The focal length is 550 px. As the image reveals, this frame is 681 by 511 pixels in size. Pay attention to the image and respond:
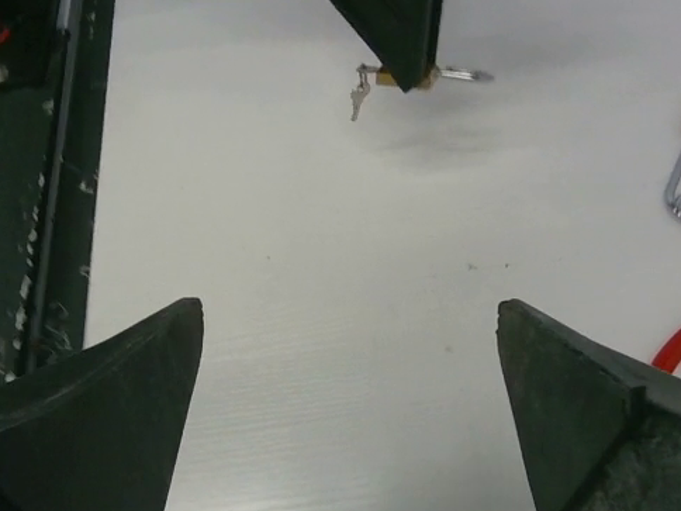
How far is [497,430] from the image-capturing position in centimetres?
32.8

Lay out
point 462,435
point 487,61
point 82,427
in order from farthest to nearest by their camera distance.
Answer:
point 487,61
point 462,435
point 82,427

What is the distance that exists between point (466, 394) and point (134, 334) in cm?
26.2

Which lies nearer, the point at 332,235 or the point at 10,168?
the point at 332,235

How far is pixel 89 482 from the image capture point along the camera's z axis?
8.6 cm

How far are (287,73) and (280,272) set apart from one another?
0.616ft

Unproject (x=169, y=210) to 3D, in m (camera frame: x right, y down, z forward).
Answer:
(-0.128, -0.034, 0.415)

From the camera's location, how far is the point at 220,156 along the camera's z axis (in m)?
0.43

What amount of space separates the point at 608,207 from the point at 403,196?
14.8 centimetres

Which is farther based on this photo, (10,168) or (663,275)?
(10,168)

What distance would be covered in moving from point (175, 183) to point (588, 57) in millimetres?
359

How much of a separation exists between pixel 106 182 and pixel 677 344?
41.8 cm

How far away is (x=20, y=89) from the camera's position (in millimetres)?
477

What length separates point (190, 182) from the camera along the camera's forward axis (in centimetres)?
42.5

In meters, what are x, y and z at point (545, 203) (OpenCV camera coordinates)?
(0.149, -0.038, 0.397)

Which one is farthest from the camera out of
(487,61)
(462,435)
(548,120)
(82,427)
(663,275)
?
(487,61)

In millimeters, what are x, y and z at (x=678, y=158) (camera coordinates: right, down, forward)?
(254, -73, 404)

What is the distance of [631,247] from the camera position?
377mm

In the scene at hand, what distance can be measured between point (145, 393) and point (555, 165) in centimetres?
37.5

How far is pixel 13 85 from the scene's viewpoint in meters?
0.47

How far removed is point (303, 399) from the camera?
0.34 m

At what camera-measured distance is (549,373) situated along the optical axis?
4.18 inches
